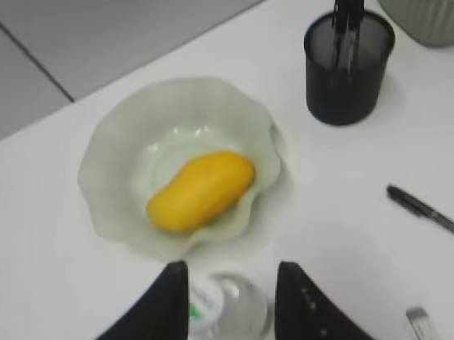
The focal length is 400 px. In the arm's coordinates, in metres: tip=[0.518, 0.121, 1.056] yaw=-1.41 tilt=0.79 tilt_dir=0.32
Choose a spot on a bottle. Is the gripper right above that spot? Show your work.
Bottle: pixel (230, 308)
Spot straight below the gripper: (274, 337)
Error right in the image ≈ -0.019 m
Error up in the image ≈ 0.009 m
Image right, in the arm's axes = (cos(yaw), sin(yaw)) = (cos(-1.41), sin(-1.41)) = (0.160, -0.987)
Image up, in the arm's axes = (-sin(yaw), cos(yaw)) = (0.987, 0.160)
Move = error right · image right + error up · image up = -0.019 · (0.160, -0.987) + 0.009 · (0.987, 0.160) = (0.006, 0.020) m
Goal = tip + move = (0.518, 0.121) + (0.006, 0.020) = (0.524, 0.141) m
Distance to move = √(0.006² + 0.020²) = 0.021 m
Lined up (within 0.02 m)? 0.021 ≥ 0.02, so no
